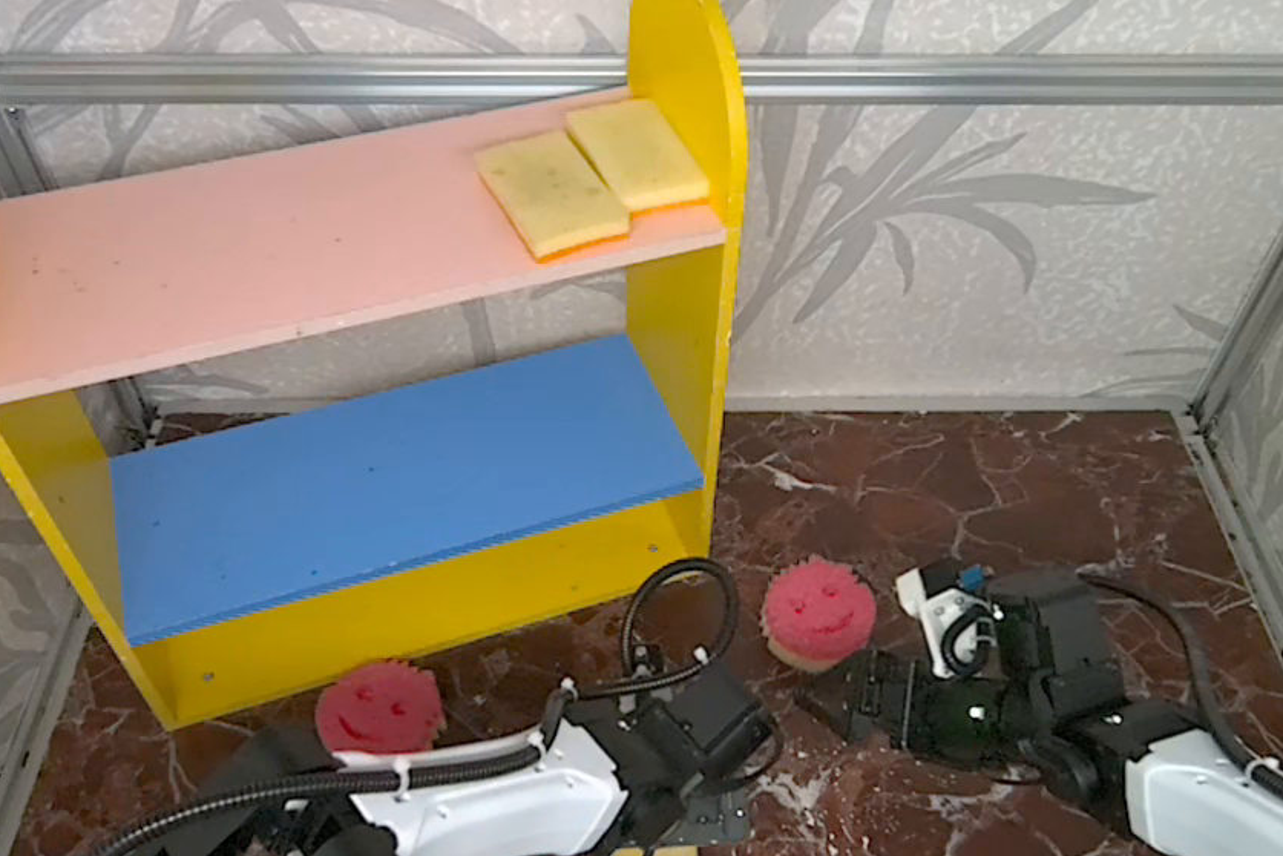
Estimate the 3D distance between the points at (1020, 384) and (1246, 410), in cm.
23.9
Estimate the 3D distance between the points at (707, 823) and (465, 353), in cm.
61.8
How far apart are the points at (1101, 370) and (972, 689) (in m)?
0.63
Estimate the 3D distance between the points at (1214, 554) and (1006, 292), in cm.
33.6
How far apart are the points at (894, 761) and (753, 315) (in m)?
0.48
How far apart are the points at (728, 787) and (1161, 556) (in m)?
0.55
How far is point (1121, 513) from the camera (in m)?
1.15
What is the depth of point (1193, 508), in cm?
116.0
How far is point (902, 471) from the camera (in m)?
1.19
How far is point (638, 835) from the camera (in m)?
0.66
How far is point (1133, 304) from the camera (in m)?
1.19
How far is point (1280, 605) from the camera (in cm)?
113.7
